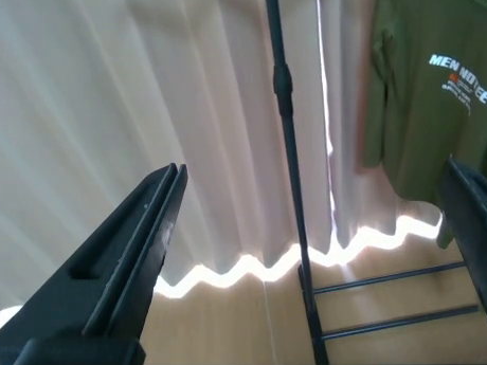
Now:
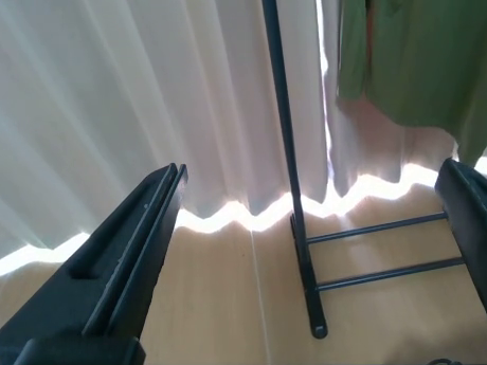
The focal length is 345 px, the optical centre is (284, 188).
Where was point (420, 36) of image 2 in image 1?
[409, 144]
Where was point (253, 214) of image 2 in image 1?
[266, 266]
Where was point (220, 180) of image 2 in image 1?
[236, 239]
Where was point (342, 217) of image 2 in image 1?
[344, 267]
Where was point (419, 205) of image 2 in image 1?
[412, 257]
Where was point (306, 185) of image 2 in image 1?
[312, 237]
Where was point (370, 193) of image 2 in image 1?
[368, 243]
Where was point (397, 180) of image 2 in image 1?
[393, 232]
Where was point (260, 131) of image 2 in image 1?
[273, 200]
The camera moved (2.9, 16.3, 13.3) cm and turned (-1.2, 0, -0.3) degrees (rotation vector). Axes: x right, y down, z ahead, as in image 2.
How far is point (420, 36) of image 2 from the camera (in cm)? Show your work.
Same point in image 1: (409, 144)
Lens distortion: small
With the camera's turn undone = (409, 144) rotated by (1.2, 0, 0.3) degrees = (410, 137)
Disparity in y = 137 - 36 = 101 px
Pixels from centre = 137 - 188 = -51 px
Depth = (focal length * move down - pixels from centre * move ahead) / disparity = (345 * 16.3 - (-51) * 13.3) / 101 = (5623.5 - (-678.3)) / 101 = 6301.8 / 101 = 62.4 cm
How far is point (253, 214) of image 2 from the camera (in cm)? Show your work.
Same point in image 1: (266, 266)
Lens distortion: small
With the camera's turn undone = (266, 266) rotated by (1.2, 0, 0.3) degrees = (266, 258)
Disparity in y = 258 - 214 = 44 px
Pixels from centre = 258 - 188 = 70 px
Depth = (focal length * move down - pixels from centre * move ahead) / disparity = (345 * 16.3 - 70 * 13.3) / 44 = (5623.5 - 931) / 44 = 4692.5 / 44 = 106.6 cm
